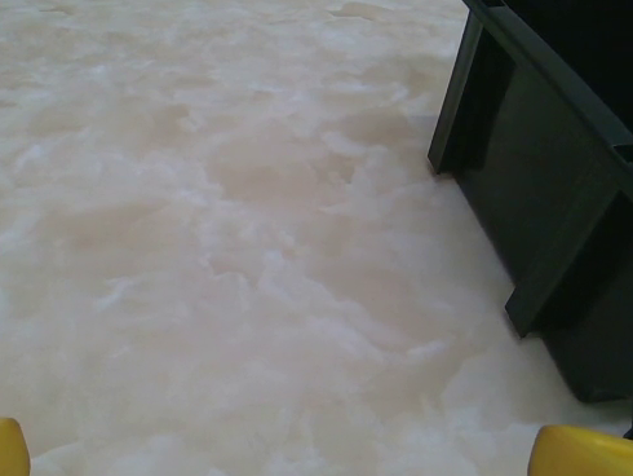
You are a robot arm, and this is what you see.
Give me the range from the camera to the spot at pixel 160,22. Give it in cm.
35.0 cm
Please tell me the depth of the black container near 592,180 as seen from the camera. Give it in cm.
14.1 cm
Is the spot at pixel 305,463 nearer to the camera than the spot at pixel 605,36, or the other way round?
The spot at pixel 305,463
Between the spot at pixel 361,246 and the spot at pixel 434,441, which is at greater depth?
The spot at pixel 361,246
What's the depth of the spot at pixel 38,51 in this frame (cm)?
31.7 cm
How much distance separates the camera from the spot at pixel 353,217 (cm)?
22.6 cm
